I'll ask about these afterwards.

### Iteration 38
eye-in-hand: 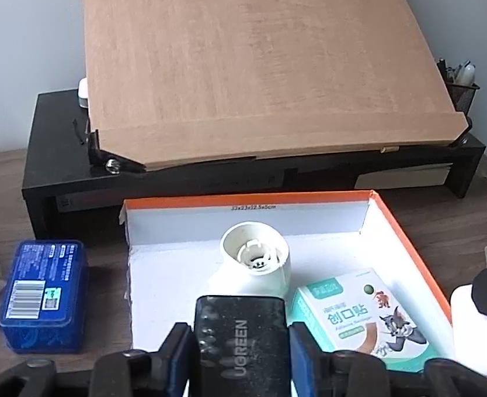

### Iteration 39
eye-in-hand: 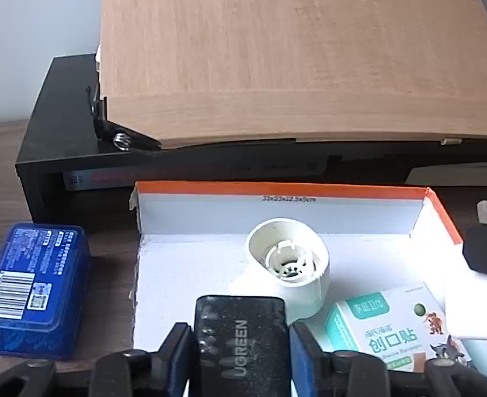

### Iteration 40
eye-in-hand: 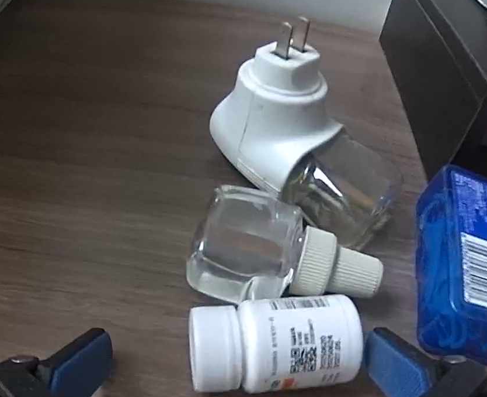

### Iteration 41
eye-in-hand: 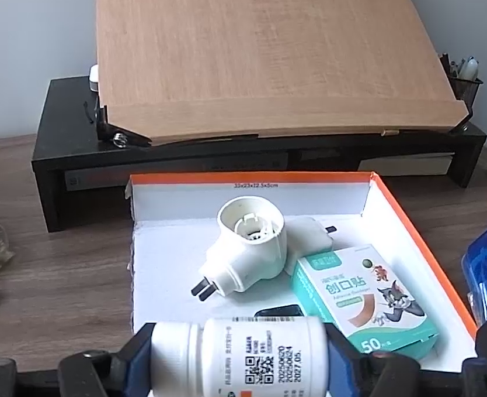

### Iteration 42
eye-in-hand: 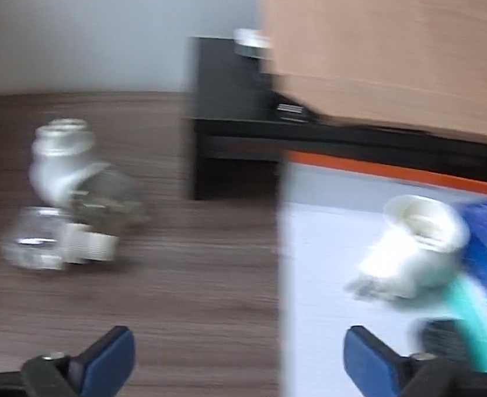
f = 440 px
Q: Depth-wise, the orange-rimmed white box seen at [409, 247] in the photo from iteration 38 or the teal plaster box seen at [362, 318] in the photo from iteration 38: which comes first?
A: The teal plaster box
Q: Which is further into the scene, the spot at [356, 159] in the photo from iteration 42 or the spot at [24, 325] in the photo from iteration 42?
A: The spot at [356, 159] in the photo from iteration 42
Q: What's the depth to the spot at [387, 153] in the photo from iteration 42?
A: 375 mm
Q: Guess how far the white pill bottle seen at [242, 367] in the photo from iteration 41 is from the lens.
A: 119 mm
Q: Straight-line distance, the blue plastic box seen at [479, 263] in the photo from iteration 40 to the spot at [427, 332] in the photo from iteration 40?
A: 38 mm
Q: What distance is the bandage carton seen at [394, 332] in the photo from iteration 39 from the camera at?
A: 240 mm
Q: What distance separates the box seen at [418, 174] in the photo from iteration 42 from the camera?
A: 350 mm
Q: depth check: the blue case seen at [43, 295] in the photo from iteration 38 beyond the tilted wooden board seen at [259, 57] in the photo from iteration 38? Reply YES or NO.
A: NO
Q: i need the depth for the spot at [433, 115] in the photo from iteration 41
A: 427 mm
